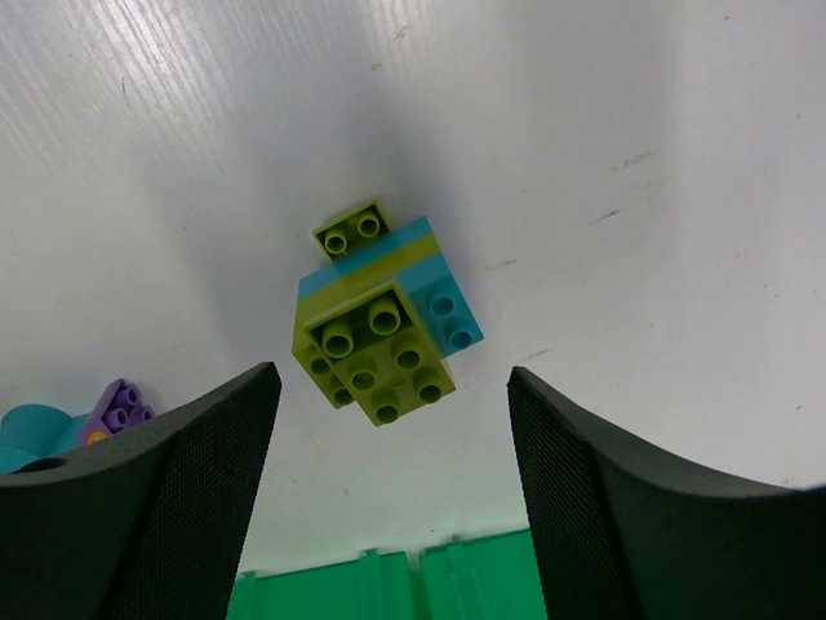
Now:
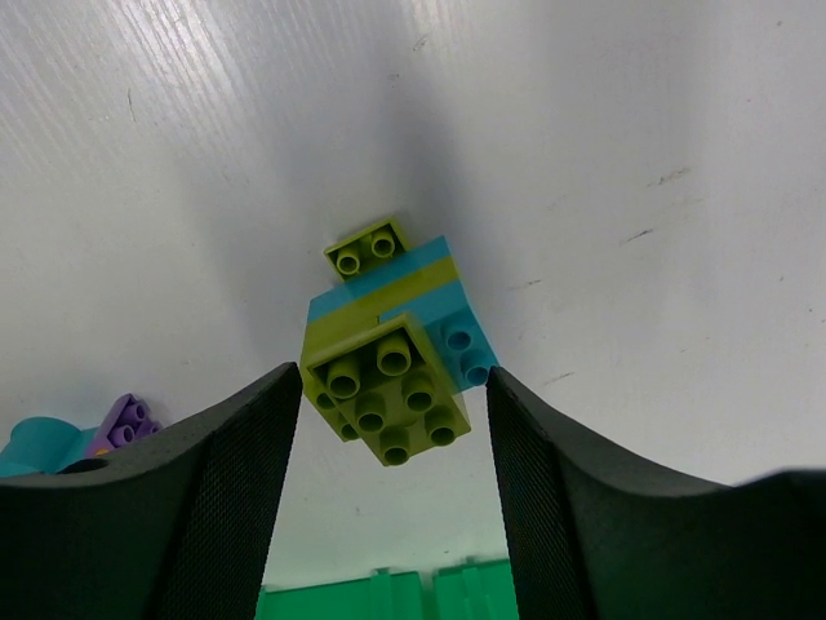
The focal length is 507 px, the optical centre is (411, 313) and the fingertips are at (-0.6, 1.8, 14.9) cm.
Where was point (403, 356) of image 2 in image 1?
[393, 316]
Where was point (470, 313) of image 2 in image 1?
[453, 280]
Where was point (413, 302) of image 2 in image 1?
[399, 273]
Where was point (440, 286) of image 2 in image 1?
[424, 258]
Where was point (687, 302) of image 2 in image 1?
[653, 280]
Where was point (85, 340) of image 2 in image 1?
[77, 326]
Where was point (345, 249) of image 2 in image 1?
[332, 230]
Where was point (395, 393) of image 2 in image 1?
[385, 354]
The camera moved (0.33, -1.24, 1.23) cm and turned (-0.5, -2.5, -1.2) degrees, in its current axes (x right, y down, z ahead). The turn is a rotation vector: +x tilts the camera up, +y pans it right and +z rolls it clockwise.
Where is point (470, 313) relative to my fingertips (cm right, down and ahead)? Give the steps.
In image 1: (453, 280)
Lens distortion: small
Corrected for the turn = (453, 280) rotated by (0.5, 2.5, 1.2) degrees = (476, 277)
Shift in y = 277 - 313 = -36 px
Pixels from centre = 277 - 313 = -36 px
Depth = (focal length · move down - pixels from centre · move ahead) / shift = (507 · (-1.24) - (-36) · 1.23) / (-36) = (-628.68 - (-44.28)) / (-36) = -584.4 / (-36) = 16.2 cm
Right of the camera = (x - centre x) · depth / focal length = (470 - 411) · 16.2 / 507 = 1.9 cm
Down from the camera = (y - centre y) · depth / focal length = (313 - 313) · 16.2 / 507 = 0.0 cm
Offset = (right, down, depth) - fingertips = (1.9, 0.0, 16.2) - (-0.6, 1.8, 14.9) = (2.5, -1.8, 1.3) cm
Would the fingertips close on that exact spot? no
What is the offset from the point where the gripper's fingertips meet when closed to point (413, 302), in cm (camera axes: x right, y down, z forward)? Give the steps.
In image 1: (399, 273)
Lens distortion: small
Corrected for the turn = (399, 273) rotated by (0.5, 2.5, 1.2) degrees = (422, 269)
Shift in y = 269 - 302 = -33 px
Pixels from centre = 269 - 313 = -44 px
Depth = (focal length · move down - pixels from centre · move ahead) / shift = (507 · (-1.24) - (-44) · 1.23) / (-33) = (-628.68 - (-54.12)) / (-33) = -574.56 / (-33) = 17.4 cm
Right of the camera = (x - centre x) · depth / focal length = (413 - 411) · 17.4 / 507 = 0.1 cm
Down from the camera = (y - centre y) · depth / focal length = (302 - 313) · 17.4 / 507 = -0.4 cm
Offset = (right, down, depth) - fingertips = (0.1, -0.4, 17.4) - (-0.6, 1.8, 14.9) = (0.7, -2.2, 2.5) cm
Would the fingertips close on that exact spot? no
